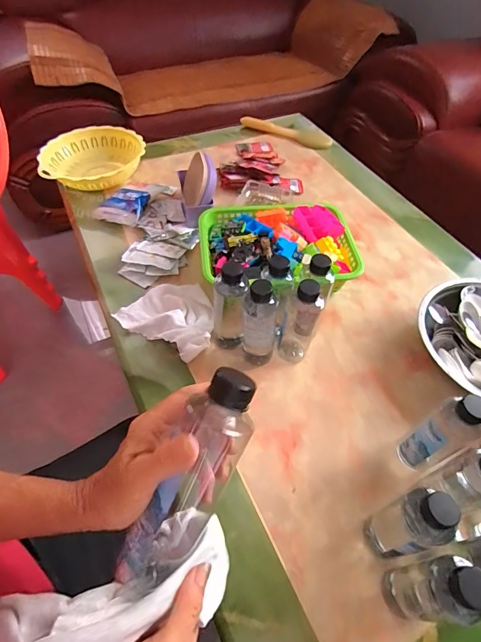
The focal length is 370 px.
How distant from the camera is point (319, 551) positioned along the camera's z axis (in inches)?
18.95

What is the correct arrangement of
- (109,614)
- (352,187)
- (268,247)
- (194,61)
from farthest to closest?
(194,61), (352,187), (268,247), (109,614)

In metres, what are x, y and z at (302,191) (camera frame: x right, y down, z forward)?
(0.160, -0.334, 0.958)

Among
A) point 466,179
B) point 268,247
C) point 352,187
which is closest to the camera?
point 268,247

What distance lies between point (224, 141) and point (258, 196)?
292 millimetres

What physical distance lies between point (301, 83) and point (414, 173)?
24.95 inches

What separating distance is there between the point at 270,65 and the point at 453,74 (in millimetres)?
711

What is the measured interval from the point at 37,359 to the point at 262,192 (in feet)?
3.031

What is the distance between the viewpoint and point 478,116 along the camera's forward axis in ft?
4.360

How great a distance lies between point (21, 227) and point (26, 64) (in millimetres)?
556

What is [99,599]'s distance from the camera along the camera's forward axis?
27.3 cm

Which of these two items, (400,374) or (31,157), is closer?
(400,374)

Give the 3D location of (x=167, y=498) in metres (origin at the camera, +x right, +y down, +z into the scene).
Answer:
(-0.051, 0.125, 0.265)

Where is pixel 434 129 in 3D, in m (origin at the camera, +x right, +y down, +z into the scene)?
(0.691, -0.683, 1.320)

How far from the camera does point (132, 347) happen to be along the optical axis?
26.19 inches

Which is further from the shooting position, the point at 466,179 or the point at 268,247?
the point at 466,179

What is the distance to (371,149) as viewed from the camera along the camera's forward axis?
1453 mm

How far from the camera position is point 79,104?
4.105ft

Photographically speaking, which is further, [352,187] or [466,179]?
[466,179]

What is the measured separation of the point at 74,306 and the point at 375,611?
1892 millimetres

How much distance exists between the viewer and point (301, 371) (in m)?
0.640

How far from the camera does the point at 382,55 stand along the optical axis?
1.458 metres

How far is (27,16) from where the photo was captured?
1.431 meters
